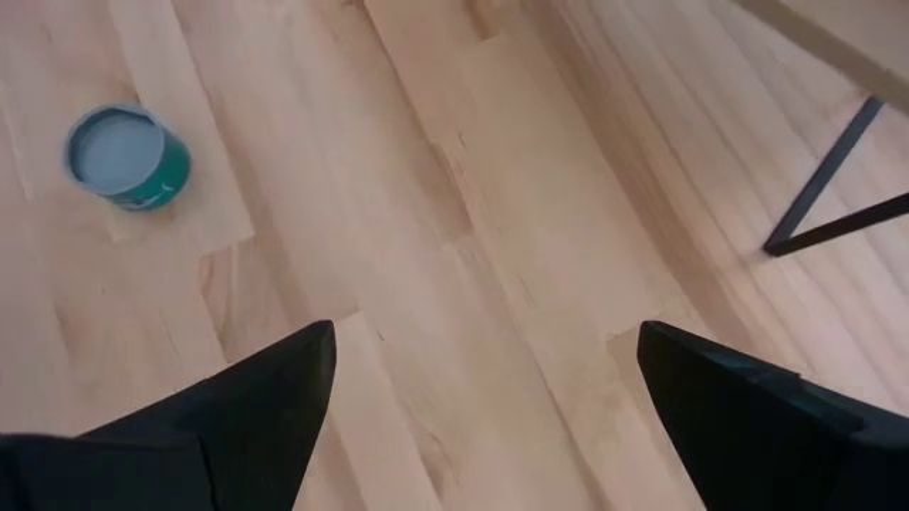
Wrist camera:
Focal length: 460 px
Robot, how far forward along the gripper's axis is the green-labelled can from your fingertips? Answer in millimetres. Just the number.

207

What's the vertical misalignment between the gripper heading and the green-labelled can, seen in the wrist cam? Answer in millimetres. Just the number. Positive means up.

+12

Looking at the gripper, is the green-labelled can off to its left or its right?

left

